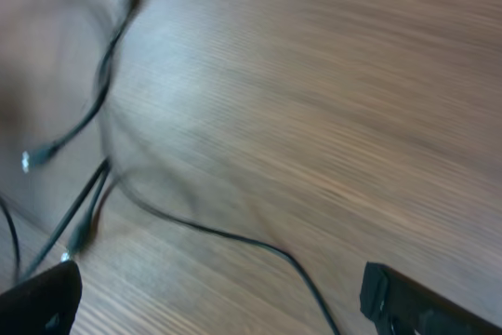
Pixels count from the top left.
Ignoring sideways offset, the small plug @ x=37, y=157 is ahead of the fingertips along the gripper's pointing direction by 18 cm.
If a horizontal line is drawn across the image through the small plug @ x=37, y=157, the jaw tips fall below it.
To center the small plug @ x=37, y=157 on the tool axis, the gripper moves 17 cm left and 3 cm down.
